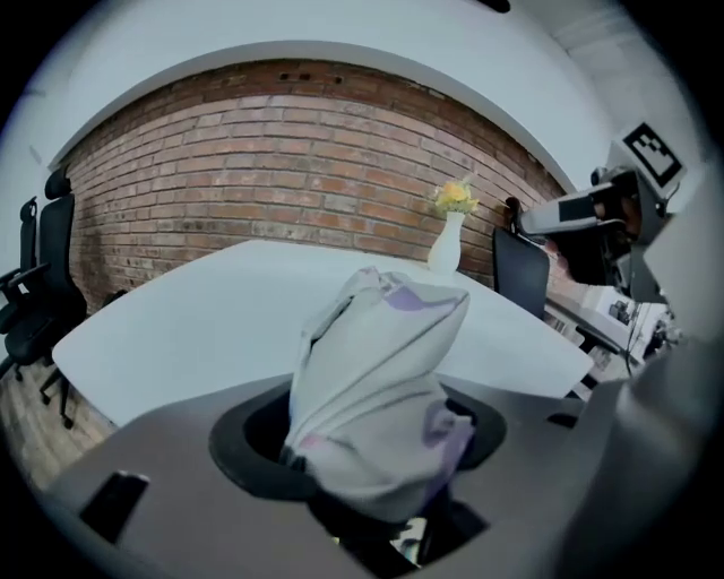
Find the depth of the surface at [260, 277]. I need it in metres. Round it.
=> 0.27 metres
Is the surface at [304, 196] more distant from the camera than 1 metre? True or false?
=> False
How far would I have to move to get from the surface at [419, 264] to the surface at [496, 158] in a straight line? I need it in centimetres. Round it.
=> 61 centimetres
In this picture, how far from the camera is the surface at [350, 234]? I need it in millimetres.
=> 584 millimetres
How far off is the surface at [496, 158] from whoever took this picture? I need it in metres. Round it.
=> 0.51 metres
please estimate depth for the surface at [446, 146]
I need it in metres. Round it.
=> 0.49 metres
